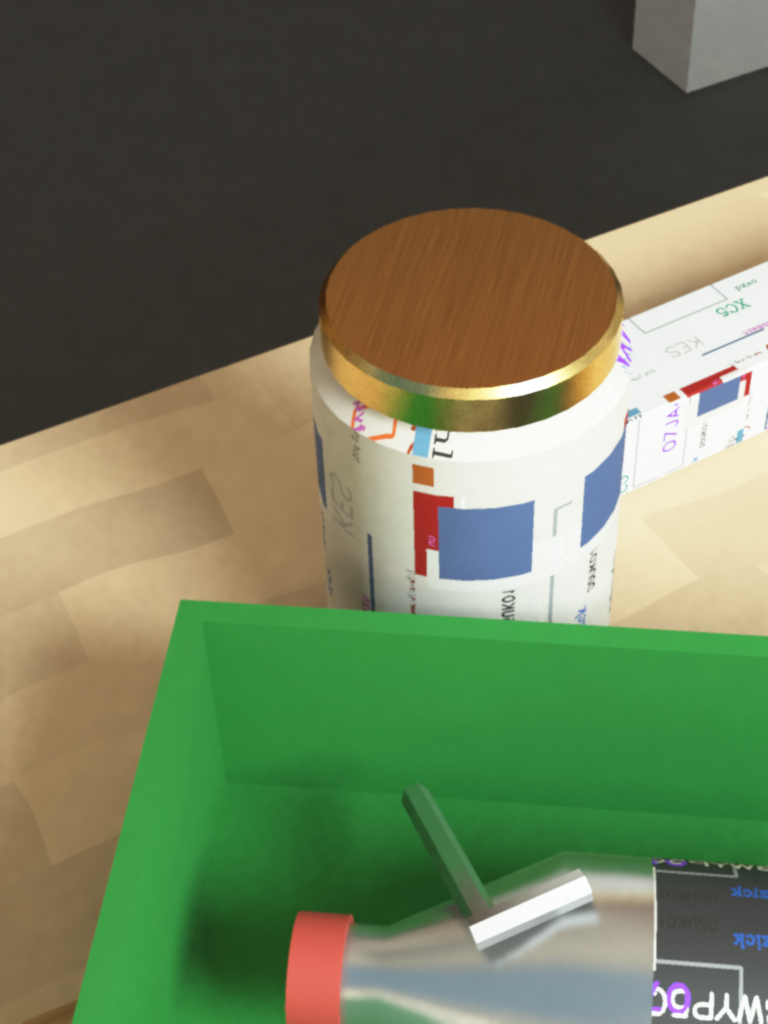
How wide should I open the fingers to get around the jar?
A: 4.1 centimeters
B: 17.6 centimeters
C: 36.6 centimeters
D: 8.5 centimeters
D: 8.5 centimeters
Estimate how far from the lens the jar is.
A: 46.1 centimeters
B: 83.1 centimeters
A: 46.1 centimeters
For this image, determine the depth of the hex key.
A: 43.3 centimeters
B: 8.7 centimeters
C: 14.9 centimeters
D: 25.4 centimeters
A: 43.3 centimeters
